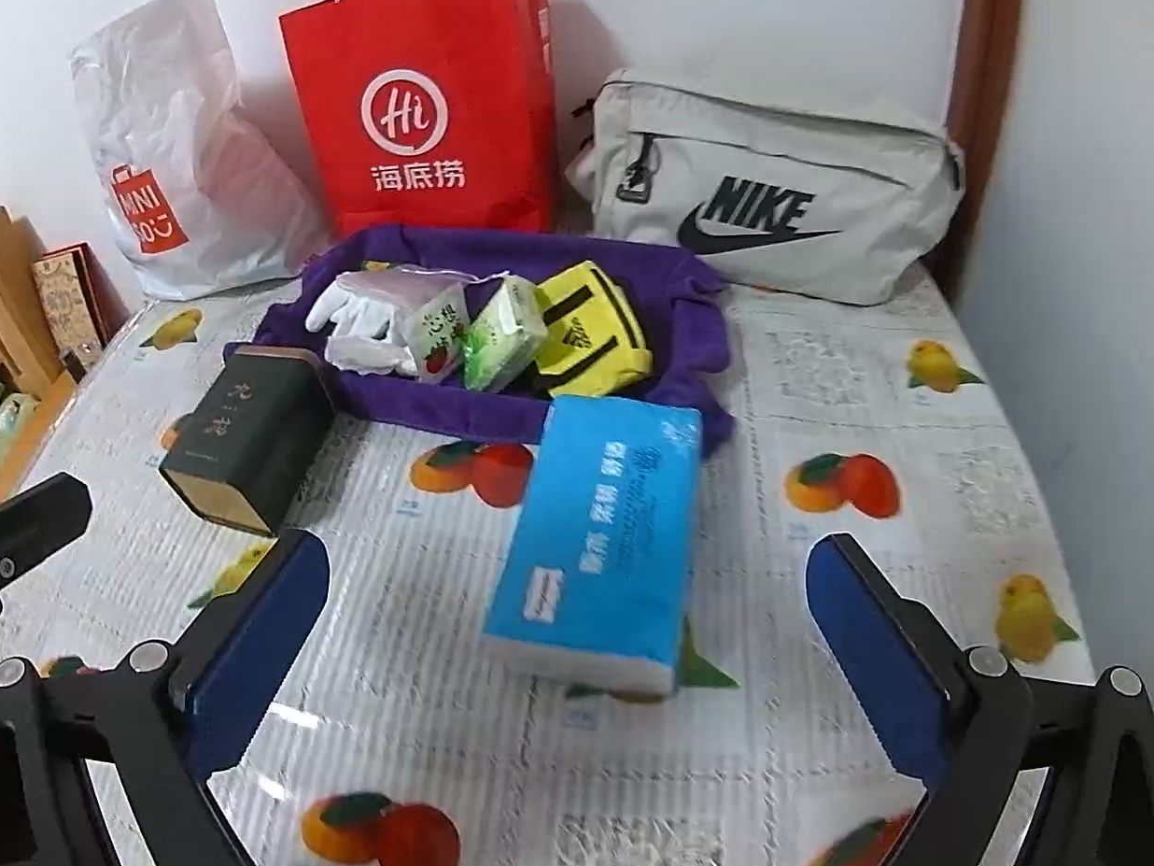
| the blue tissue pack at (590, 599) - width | 8.4 centimetres |
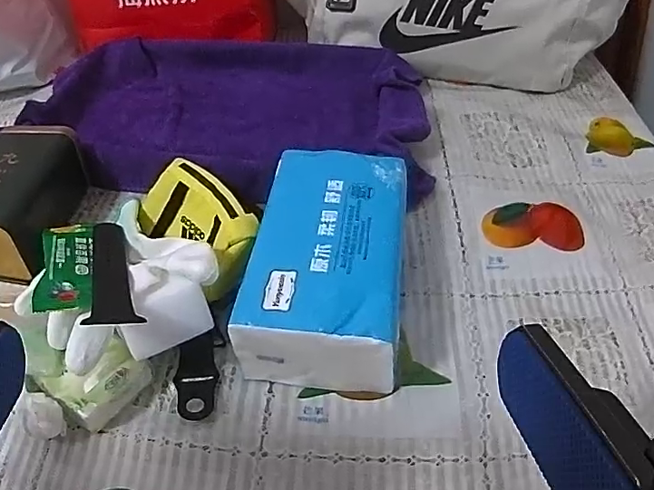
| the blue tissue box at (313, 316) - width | 8.5 centimetres |
